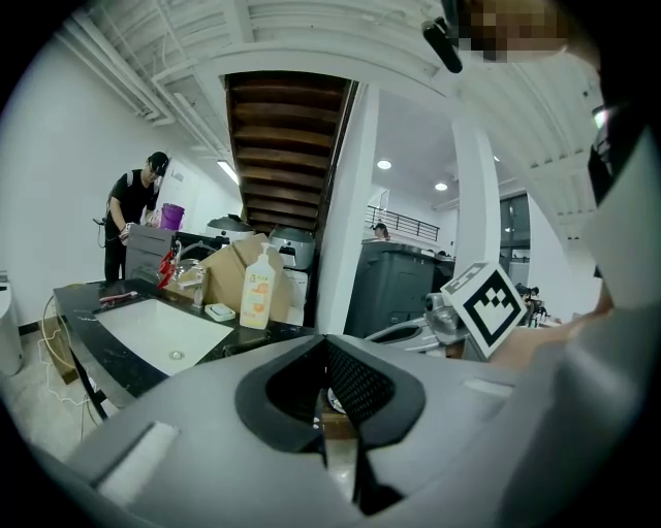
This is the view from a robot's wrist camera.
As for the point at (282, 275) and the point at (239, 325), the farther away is the point at (282, 275).
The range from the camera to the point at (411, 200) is 502 cm.
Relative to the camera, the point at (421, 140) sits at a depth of 259 cm.
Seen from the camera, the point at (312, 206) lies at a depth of 238 cm.
